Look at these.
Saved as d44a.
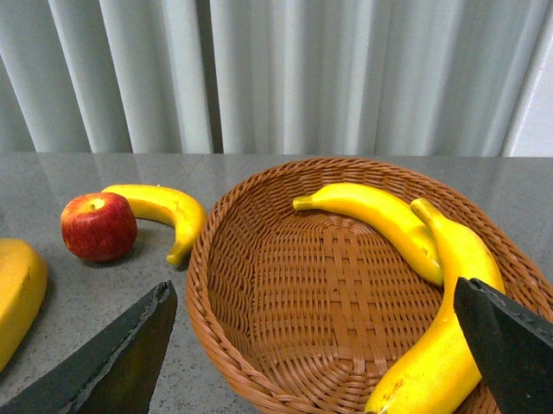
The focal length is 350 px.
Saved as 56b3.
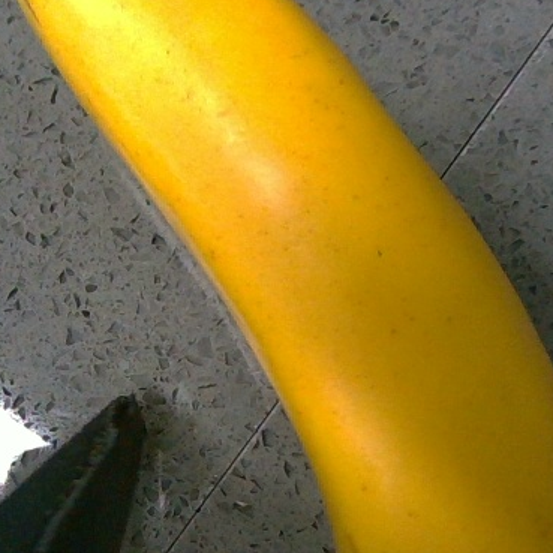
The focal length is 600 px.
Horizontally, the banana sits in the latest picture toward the right.
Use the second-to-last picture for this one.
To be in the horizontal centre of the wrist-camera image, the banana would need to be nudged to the right.
